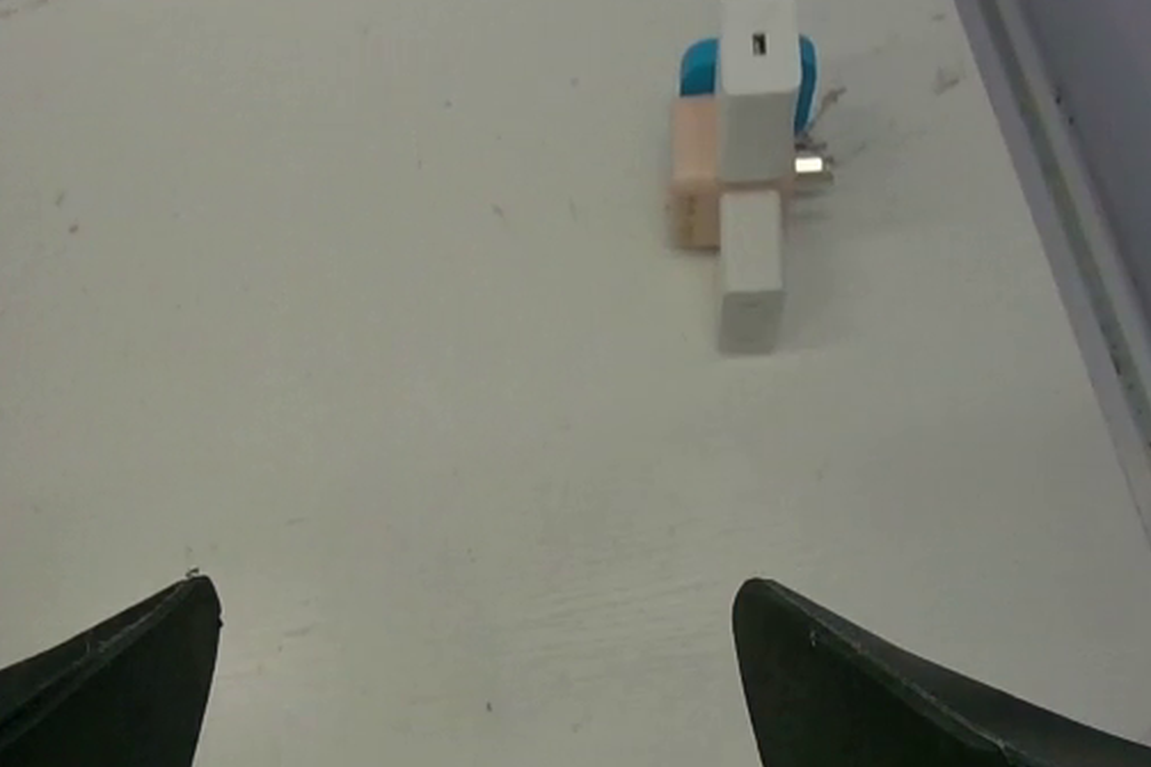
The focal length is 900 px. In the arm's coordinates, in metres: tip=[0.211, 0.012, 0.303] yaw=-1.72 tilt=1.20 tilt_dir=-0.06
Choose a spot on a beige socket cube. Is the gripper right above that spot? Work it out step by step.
Beige socket cube: pixel (696, 191)
Spot straight below the gripper: (611, 720)
Error right in the image: about 0.055 m
Error up in the image: about 0.241 m
Image right, in the arm's axes = (cos(yaw), sin(yaw)) = (cos(-1.72), sin(-1.72)) = (-0.149, -0.989)
Image up, in the arm's axes = (-sin(yaw), cos(yaw)) = (0.989, -0.149)
Move = error right * image right + error up * image up = 0.055 * (-0.149, -0.989) + 0.241 * (0.989, -0.149) = (0.230, -0.090) m
Target = tip + move = (0.211, 0.012) + (0.230, -0.090) = (0.441, -0.078) m
Length of the move = sqrt(0.230^2 + (-0.090)^2) = 0.247 m
Lined up (within 0.02 m)? 0.247 >= 0.02, so no
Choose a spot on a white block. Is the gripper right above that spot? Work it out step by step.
White block: pixel (756, 33)
Spot straight below the gripper: (611, 720)
Error right in the image: about 0.081 m
Error up in the image: about 0.269 m
Image right, in the arm's axes = (cos(yaw), sin(yaw)) = (cos(-1.72), sin(-1.72)) = (-0.149, -0.989)
Image up, in the arm's axes = (-sin(yaw), cos(yaw)) = (0.989, -0.149)
Move = error right * image right + error up * image up = 0.081 * (-0.149, -0.989) + 0.269 * (0.989, -0.149) = (0.254, -0.120) m
Target = tip + move = (0.211, 0.012) + (0.254, -0.120) = (0.465, -0.108) m
Length of the move = sqrt(0.254^2 + (-0.120)^2) = 0.281 m
Lined up (within 0.02 m)? 0.281 >= 0.02, so no
